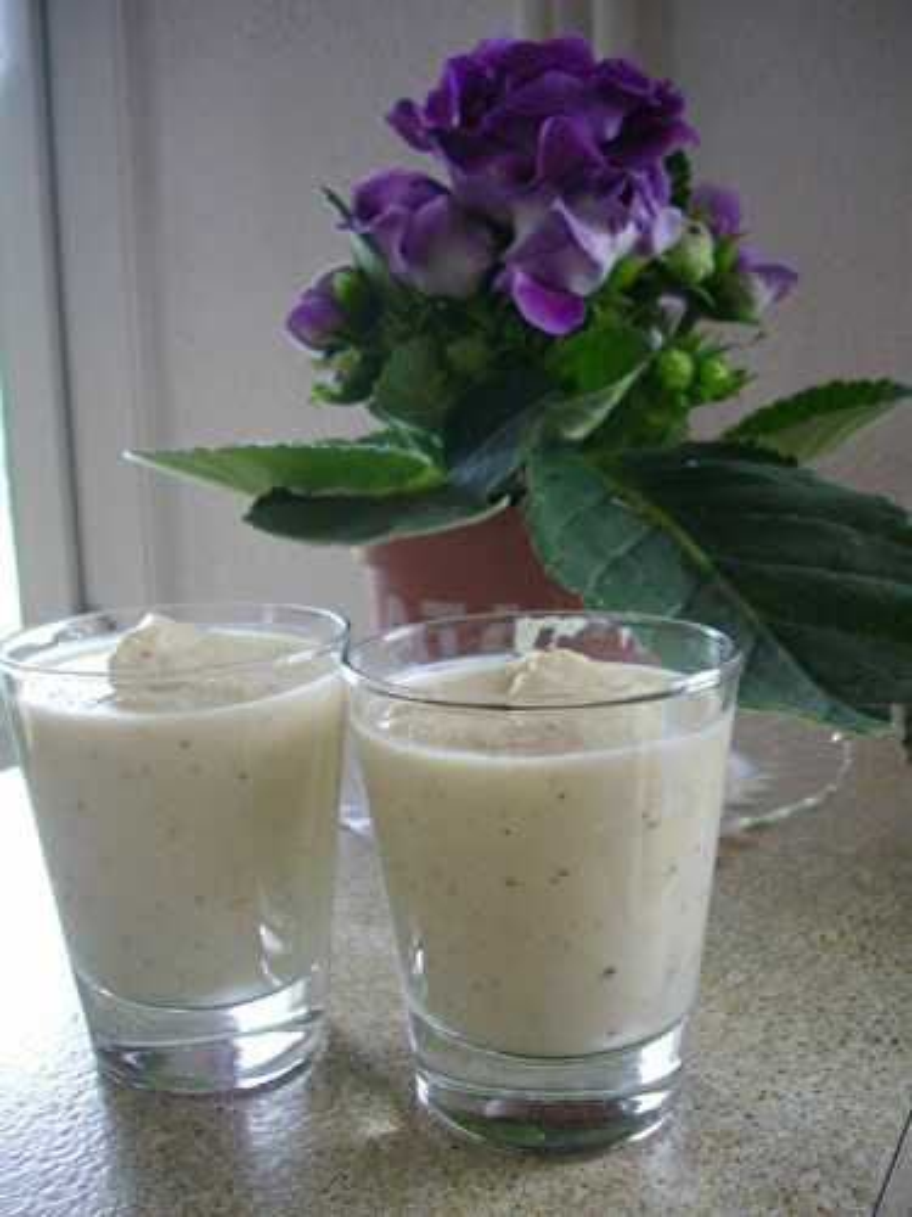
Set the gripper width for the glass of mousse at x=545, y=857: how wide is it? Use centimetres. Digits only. 6.7
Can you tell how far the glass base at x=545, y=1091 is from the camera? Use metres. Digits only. 0.387
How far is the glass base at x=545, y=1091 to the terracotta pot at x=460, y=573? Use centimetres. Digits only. 18.5
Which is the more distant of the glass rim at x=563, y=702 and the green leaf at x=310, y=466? green leaf
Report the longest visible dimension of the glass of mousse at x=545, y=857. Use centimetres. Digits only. 11.0
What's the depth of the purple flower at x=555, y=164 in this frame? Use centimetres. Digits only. 49.5
